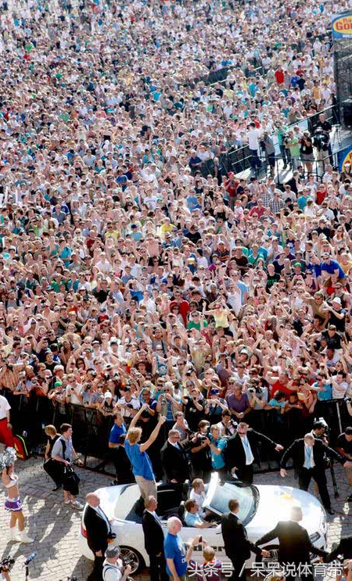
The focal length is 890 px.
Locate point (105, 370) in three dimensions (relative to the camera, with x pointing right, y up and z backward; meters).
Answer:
(-1.14, -1.30, -14.53)

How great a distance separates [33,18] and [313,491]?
1293 inches

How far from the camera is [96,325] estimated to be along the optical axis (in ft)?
52.2

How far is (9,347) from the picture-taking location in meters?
16.0

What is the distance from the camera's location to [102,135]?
26326 millimetres

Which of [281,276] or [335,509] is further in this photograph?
[281,276]

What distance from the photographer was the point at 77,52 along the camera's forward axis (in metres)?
36.3

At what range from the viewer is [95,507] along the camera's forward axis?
1076 cm

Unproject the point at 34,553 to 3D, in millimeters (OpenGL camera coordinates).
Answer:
(-1759, -3256, -11056)

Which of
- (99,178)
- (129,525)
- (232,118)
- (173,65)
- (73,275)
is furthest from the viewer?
(173,65)

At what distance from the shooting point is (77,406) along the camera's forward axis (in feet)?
46.5

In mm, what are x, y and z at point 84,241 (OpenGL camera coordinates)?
(-2044, 1105, -20015)

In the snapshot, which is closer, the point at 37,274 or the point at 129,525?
the point at 129,525

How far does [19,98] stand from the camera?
98.8 feet

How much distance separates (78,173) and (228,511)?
47.9 ft

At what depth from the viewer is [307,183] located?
2148cm

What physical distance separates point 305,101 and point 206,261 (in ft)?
37.4

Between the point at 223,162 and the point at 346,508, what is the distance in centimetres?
1423

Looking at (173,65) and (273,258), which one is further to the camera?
(173,65)

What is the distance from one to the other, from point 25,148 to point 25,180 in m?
2.30

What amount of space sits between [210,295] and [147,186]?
5677mm

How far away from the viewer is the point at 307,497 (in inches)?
454

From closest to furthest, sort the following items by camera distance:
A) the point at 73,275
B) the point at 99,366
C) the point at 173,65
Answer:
the point at 99,366
the point at 73,275
the point at 173,65
